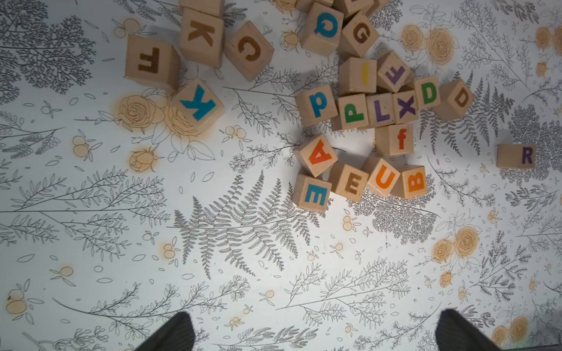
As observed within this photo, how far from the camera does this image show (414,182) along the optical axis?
26.0 centimetres

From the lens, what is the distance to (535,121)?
1.047ft

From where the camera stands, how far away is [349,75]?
238 mm

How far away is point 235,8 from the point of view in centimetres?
24.5

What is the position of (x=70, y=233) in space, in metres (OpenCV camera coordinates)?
(-0.177, 0.047, 0.239)

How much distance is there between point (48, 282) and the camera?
23.9 centimetres

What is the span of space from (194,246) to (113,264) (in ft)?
0.22

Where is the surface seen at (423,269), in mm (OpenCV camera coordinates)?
(186, 114, 305)

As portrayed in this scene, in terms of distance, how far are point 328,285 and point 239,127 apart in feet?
0.63

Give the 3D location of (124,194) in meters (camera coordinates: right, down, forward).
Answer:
(-0.137, 0.016, 0.243)

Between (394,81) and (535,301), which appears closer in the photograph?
(394,81)

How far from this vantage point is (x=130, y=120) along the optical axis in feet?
0.79

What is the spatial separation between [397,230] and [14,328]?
0.37 meters

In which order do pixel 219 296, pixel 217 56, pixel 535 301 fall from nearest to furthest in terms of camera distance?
pixel 217 56 → pixel 219 296 → pixel 535 301

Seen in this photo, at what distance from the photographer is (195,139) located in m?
0.25

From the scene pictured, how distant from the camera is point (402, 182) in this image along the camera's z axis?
0.26 meters

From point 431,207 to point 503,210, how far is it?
126mm

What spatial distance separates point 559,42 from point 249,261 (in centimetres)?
50.6

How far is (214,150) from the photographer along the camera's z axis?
0.25 metres

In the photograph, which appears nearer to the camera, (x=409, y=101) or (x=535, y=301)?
(x=409, y=101)

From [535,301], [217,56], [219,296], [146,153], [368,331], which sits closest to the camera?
[217,56]

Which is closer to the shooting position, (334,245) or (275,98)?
(275,98)

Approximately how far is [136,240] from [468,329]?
25.8 centimetres
